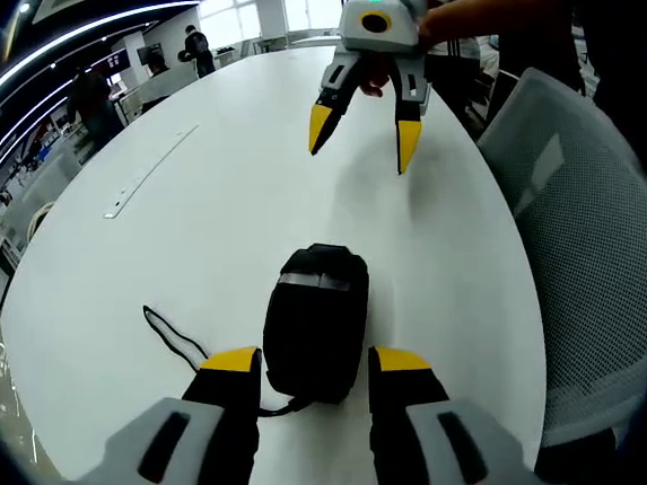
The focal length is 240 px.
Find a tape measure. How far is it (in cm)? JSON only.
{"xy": [314, 322], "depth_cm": 9.4}
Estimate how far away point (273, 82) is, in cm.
62.7
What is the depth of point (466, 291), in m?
0.177
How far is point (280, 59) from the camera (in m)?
1.032
